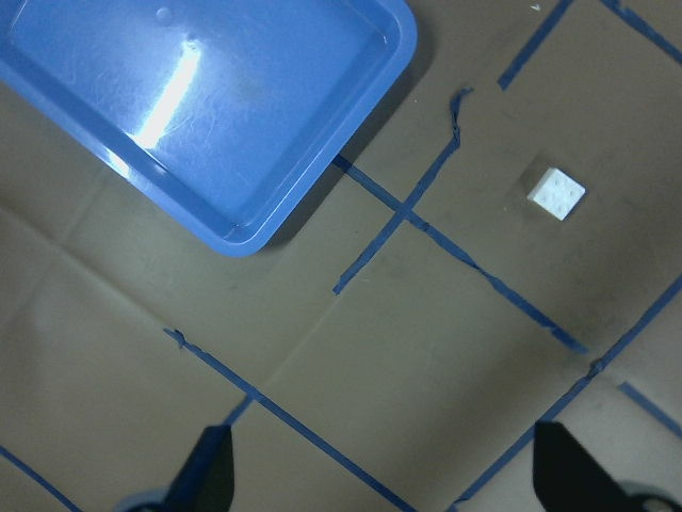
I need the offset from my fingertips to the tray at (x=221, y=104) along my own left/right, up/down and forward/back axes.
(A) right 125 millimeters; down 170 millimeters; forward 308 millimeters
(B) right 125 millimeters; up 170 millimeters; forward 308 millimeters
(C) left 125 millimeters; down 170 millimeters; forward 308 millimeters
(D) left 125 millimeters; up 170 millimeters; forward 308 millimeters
(D) left 125 millimeters; up 170 millimeters; forward 308 millimeters

